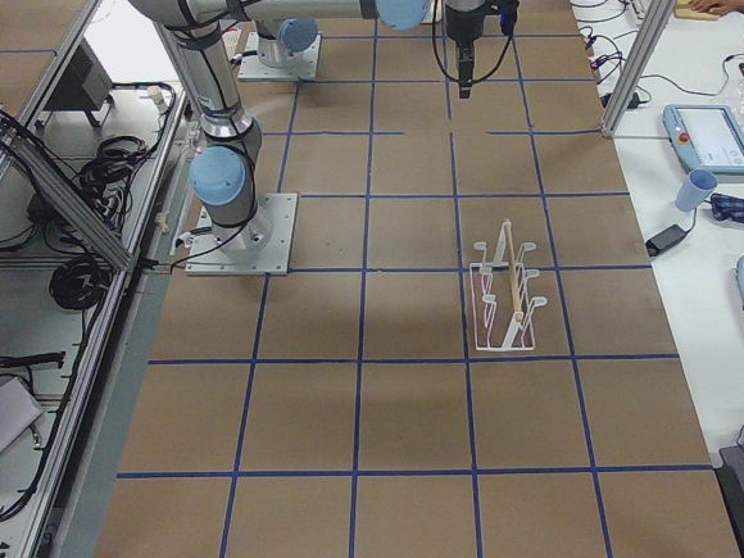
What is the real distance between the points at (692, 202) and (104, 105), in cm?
261.4
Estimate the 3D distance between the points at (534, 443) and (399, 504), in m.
0.300
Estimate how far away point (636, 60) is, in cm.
120.2
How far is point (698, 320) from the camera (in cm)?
118.9
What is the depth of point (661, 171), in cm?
144.1
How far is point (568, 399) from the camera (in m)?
1.013
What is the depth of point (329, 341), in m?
1.087
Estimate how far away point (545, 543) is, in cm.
88.0
